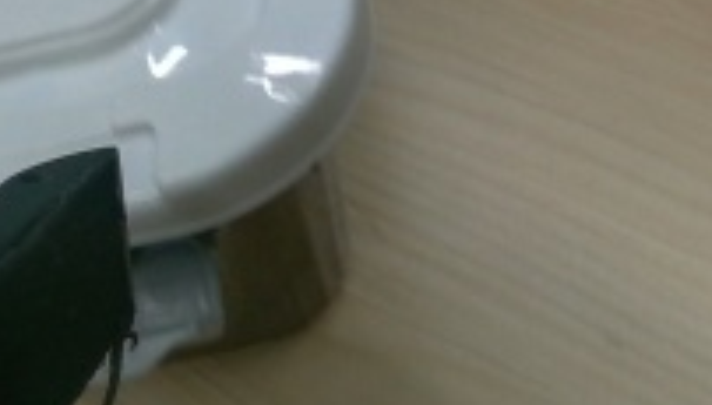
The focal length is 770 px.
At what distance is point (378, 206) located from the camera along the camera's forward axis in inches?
10.62

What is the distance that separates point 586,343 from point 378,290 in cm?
6.7

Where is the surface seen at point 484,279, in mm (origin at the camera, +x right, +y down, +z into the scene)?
(42, 25, 251)

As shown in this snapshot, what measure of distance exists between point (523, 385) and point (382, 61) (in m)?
0.135

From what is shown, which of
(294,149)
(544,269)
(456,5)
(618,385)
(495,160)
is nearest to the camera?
(294,149)

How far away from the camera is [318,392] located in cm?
24.2

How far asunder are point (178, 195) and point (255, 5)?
4.1 cm

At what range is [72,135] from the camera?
14.2 centimetres

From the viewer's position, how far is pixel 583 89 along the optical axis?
28.1cm

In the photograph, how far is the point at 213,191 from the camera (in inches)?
5.44

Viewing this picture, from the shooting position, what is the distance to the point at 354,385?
0.241 m

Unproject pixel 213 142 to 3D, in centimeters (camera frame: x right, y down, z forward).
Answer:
(-2.5, -1.1, 13.8)

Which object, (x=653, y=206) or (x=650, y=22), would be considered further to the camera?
(x=650, y=22)

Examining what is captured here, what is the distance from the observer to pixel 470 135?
0.278m

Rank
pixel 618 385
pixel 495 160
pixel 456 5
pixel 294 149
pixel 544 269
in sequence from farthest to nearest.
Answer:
pixel 456 5
pixel 495 160
pixel 544 269
pixel 618 385
pixel 294 149

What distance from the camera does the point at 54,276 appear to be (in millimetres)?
76

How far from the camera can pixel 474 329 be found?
24.4 cm

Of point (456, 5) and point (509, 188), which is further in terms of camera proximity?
point (456, 5)

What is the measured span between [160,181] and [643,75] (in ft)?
0.679

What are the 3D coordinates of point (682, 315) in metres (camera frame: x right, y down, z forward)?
(0.101, 0.035, 0.236)

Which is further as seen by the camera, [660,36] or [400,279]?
[660,36]

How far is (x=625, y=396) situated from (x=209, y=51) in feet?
0.522

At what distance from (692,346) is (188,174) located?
169 mm
